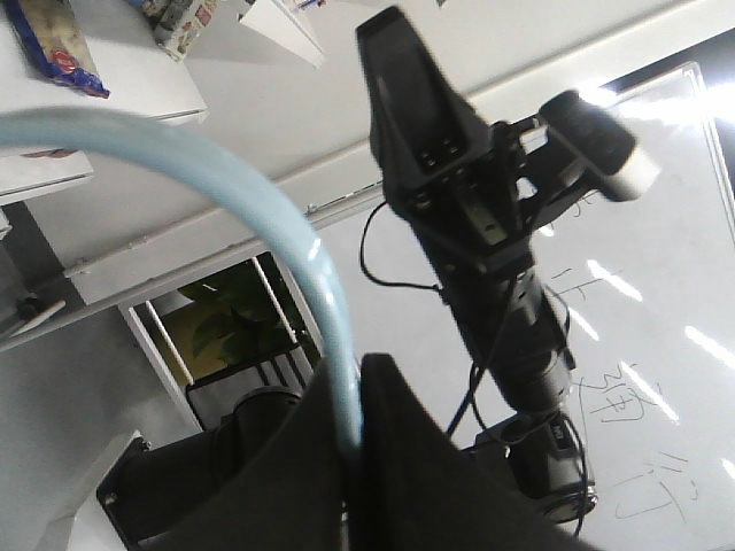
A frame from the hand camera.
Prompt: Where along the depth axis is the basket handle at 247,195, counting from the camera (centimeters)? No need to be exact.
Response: About 9 cm.

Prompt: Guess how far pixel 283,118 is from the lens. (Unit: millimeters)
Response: About 1411 mm.

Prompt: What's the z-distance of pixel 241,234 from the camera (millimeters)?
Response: About 1527 mm.

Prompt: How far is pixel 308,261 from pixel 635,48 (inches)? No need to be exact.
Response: About 60 in.

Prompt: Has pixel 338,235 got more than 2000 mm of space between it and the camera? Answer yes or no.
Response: No.

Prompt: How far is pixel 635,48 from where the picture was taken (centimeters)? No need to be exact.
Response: About 135 cm.

